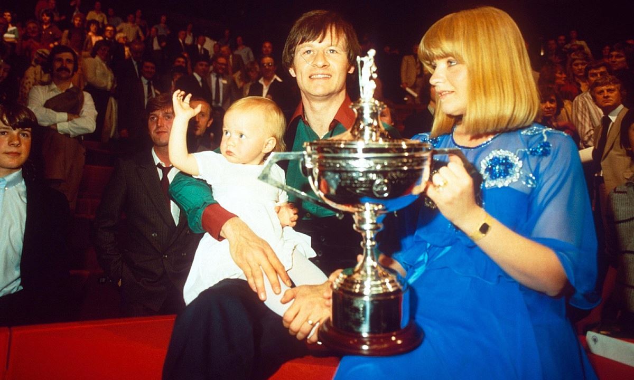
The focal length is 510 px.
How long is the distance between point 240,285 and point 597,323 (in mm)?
1645

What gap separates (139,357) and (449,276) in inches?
41.7

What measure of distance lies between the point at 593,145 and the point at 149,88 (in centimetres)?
491

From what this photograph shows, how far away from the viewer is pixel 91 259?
13.3 ft

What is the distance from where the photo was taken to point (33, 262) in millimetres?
2582

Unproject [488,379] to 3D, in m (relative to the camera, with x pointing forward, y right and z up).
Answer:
(1.16, 0.39, -0.43)

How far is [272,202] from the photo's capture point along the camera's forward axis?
70.4 inches

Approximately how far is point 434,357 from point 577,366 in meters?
0.36

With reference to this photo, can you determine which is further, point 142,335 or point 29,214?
point 29,214

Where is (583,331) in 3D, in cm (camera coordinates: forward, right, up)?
(246, 128, -68)

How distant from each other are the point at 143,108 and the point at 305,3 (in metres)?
6.99

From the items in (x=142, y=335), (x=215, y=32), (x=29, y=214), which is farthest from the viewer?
(x=215, y=32)

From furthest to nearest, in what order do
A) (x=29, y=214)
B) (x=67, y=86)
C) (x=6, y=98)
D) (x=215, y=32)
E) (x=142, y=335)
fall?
(x=215, y=32) > (x=67, y=86) > (x=6, y=98) > (x=29, y=214) > (x=142, y=335)

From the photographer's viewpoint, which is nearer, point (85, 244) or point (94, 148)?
point (85, 244)

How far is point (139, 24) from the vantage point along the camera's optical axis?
28.6 feet

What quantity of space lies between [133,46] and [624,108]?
565 centimetres

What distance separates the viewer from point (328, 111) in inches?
80.8

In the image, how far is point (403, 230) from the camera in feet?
5.13

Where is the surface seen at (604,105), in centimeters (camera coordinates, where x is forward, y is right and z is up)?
(445, 250, 73)

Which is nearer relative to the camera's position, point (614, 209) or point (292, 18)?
point (614, 209)

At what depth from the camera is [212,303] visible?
4.53 ft

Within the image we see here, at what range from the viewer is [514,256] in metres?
1.13

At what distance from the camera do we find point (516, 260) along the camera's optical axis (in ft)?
3.72
